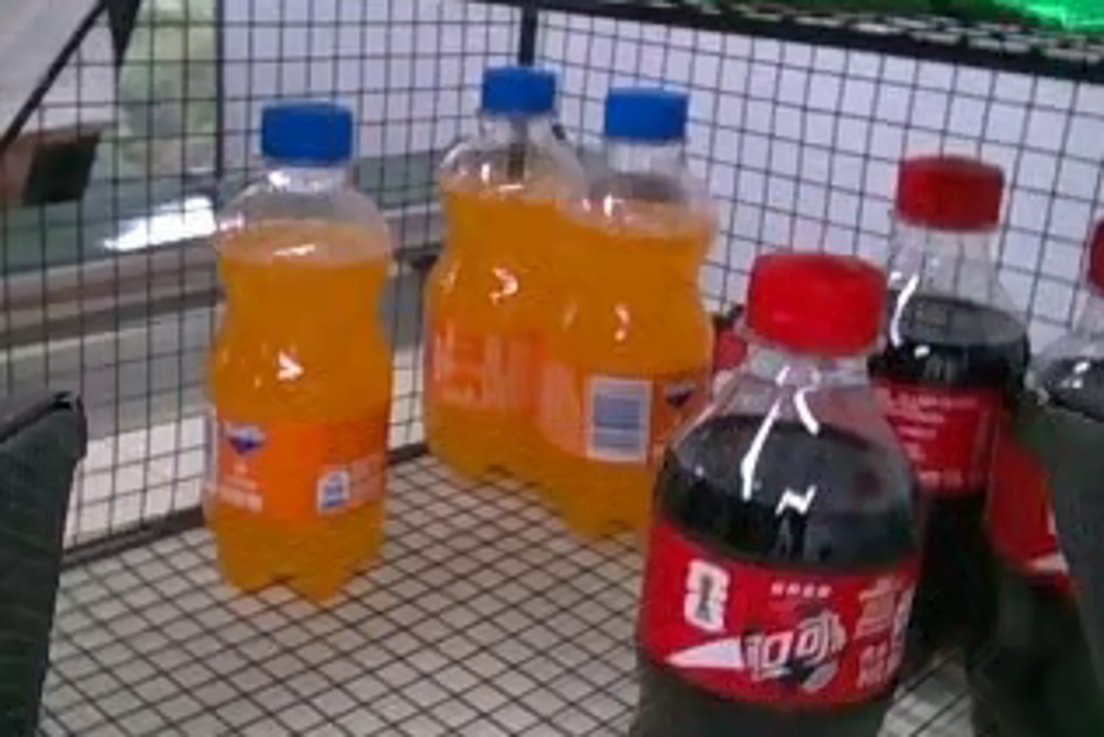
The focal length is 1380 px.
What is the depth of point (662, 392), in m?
0.51
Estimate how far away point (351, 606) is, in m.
0.47
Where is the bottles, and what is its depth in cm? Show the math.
Pixel: (770, 574)
Endpoints: (645, 577), (913, 603)
Size in pixels = sqrt((913 - 645)**2 + (603 - 577)**2) = 269 px
True size ~ 6.6 cm
Distance = focal length * true size / size in pixels = 1380 * 6.6 / 269 = 33.9 cm
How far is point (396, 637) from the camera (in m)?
0.45
